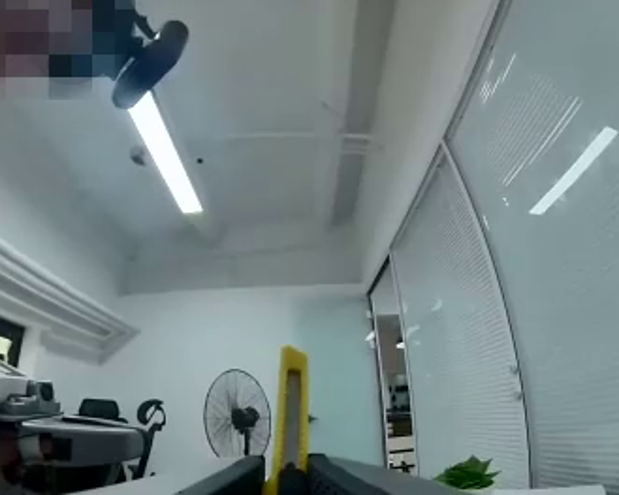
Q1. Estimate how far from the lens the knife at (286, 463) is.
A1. 8.4 cm

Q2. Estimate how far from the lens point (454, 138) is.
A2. 144.8 cm

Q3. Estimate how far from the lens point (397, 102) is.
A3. 215.9 cm

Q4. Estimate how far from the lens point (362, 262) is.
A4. 342.8 cm

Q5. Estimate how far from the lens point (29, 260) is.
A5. 160.8 cm

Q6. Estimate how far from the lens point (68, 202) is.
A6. 257.2 cm

